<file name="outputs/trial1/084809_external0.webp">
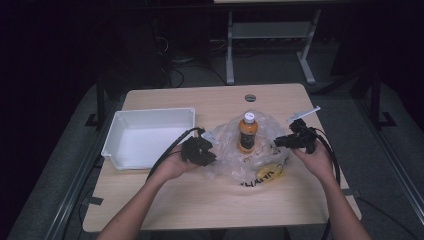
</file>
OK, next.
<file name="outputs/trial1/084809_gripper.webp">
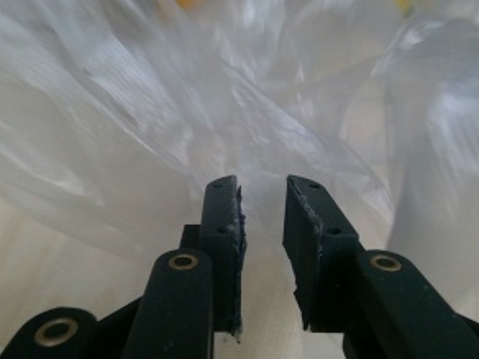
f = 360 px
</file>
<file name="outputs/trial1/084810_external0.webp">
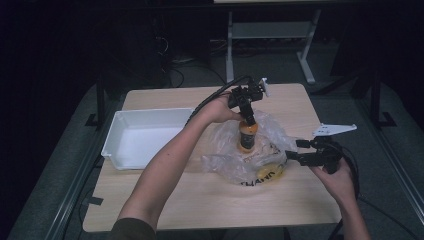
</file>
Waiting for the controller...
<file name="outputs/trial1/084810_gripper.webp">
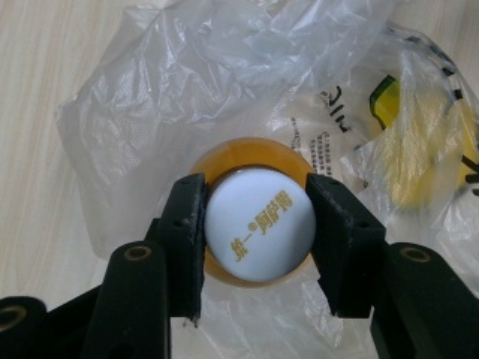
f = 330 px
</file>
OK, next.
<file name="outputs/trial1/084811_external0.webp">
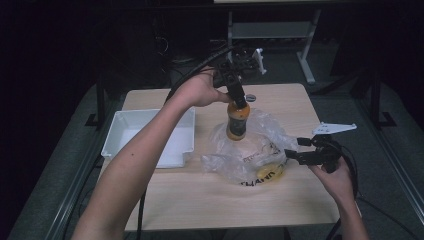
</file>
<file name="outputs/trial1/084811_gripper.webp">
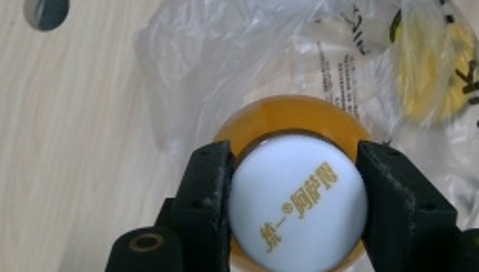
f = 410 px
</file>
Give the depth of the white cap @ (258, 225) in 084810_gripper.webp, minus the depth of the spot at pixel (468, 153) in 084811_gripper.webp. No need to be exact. -22 cm
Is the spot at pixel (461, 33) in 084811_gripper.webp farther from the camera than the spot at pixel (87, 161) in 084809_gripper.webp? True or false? True
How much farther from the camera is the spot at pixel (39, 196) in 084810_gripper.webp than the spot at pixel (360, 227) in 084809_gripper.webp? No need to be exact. 9 cm
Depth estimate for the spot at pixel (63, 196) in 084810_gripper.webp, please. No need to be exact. 25 cm
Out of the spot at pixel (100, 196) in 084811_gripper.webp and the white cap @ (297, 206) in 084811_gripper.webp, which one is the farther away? The spot at pixel (100, 196) in 084811_gripper.webp
